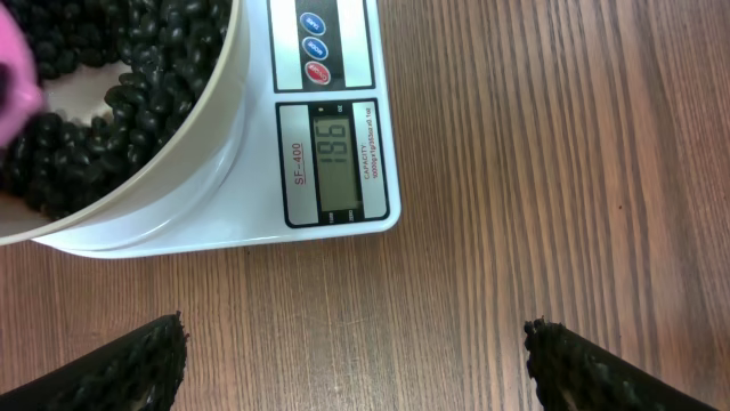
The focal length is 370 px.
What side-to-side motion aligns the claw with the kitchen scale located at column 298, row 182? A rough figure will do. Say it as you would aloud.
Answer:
left four centimetres
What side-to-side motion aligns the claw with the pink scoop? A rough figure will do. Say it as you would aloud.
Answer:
left fifteen centimetres
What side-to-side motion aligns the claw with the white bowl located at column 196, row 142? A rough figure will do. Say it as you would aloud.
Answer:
left six centimetres
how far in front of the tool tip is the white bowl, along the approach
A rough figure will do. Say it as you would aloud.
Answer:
five centimetres
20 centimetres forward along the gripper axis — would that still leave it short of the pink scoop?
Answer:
no
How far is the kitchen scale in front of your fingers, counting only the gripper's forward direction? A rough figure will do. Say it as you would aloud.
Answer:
eleven centimetres
